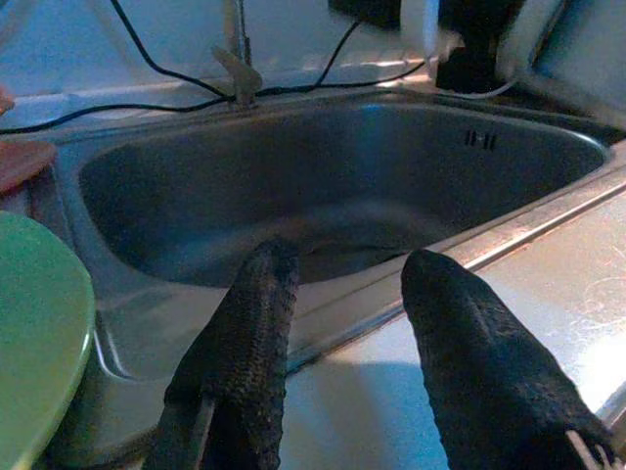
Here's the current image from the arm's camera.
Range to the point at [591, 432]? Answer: Its depth is about 5.4 centimeters.
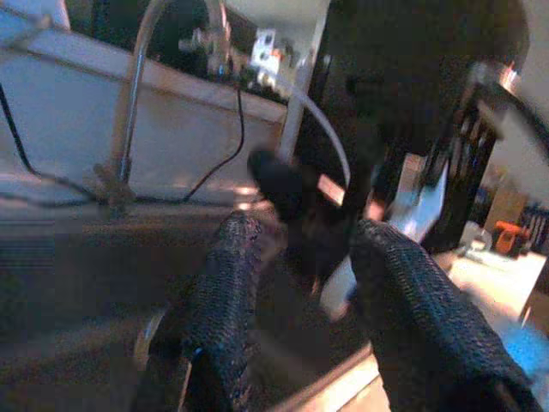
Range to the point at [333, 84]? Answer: Its depth is about 62.5 centimeters.
